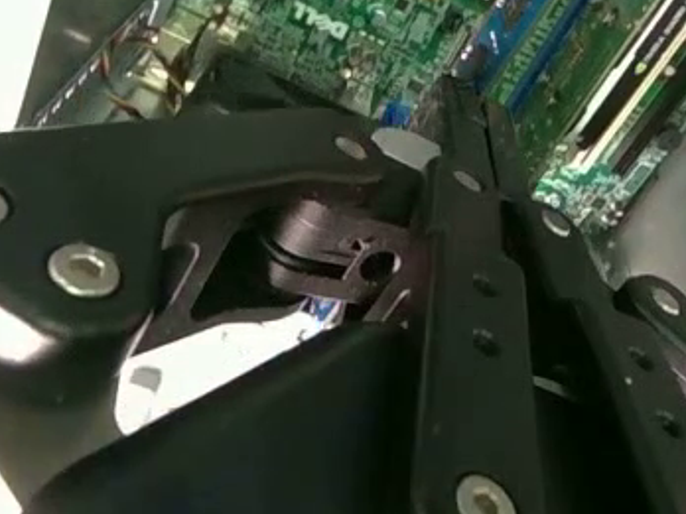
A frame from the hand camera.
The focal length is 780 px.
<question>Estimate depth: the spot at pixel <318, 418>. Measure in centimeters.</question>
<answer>7.8 centimeters</answer>
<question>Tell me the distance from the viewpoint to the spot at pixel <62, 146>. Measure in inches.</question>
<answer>3.5 inches</answer>
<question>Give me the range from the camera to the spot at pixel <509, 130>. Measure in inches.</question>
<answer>6.1 inches</answer>
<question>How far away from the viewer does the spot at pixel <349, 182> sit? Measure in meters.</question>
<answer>0.110 meters</answer>
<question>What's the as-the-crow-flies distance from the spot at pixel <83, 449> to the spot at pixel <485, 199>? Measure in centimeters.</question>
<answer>7.1 centimeters</answer>
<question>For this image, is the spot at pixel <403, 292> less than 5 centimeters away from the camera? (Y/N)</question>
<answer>N</answer>
